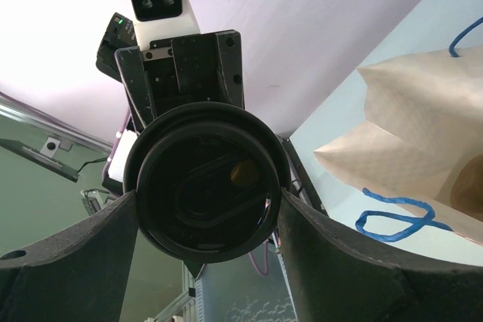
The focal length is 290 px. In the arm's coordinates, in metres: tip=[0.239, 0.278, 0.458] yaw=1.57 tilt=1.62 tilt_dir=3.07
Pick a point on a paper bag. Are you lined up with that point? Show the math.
Paper bag: pixel (414, 154)
Spot straight below the gripper: (209, 194)
Offset right in the picture ≈ 0.038 m
Offset up in the picture ≈ 0.175 m
Picture right, in the arm's axes = (cos(yaw), sin(yaw)) = (cos(1.57), sin(1.57)) = (0.001, 1.000)
Picture up, in the arm's axes = (-sin(yaw), cos(yaw)) = (-1.000, 0.001)
Move = offset right × picture right + offset up × picture up = 0.038 × (0.001, 1.000) + 0.175 × (-1.000, 0.001) = (-0.175, 0.038) m
New position = tip + move = (0.239, 0.278) + (-0.175, 0.038) = (0.064, 0.316) m
Distance to move = √((-0.175)² + 0.038²) = 0.179 m
Lined up (within 0.02 m)? 0.179 ≥ 0.02, so no
